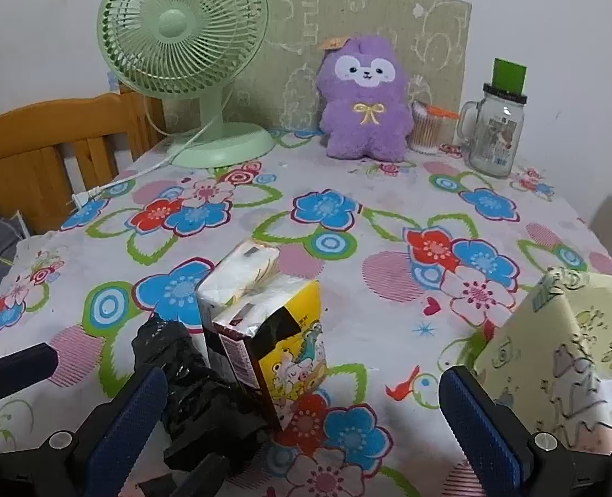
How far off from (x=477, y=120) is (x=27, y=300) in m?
0.619

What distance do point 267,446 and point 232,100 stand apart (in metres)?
0.581

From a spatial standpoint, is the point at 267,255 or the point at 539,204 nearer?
the point at 267,255

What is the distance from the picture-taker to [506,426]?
0.069m

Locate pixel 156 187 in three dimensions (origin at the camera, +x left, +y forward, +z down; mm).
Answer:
(196, 415, -83)

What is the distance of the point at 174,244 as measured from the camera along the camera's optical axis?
31.3cm

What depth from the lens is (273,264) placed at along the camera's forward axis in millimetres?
183

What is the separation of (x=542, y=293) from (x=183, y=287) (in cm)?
24.4

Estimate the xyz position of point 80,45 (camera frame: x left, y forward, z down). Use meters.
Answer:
(0.462, 0.497, -0.435)

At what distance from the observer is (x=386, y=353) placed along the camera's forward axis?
21.5 cm

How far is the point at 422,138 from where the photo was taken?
20.24 inches

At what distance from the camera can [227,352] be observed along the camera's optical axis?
0.479 ft

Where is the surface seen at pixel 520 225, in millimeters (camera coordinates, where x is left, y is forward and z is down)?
(-261, 356, -33)

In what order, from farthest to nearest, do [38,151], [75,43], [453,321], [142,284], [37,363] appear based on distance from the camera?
[38,151] → [75,43] → [142,284] → [453,321] → [37,363]

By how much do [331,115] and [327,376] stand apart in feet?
1.263

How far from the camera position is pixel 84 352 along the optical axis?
8.06 inches

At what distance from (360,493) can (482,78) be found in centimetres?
64.4

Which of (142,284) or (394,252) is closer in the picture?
(142,284)

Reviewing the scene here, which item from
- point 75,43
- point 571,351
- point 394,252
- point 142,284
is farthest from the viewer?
point 75,43

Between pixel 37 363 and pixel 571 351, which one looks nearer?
pixel 571 351

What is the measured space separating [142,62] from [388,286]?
37.6 centimetres

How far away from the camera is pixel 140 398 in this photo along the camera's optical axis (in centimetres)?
8.7

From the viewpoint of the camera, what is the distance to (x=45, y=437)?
5.74 inches
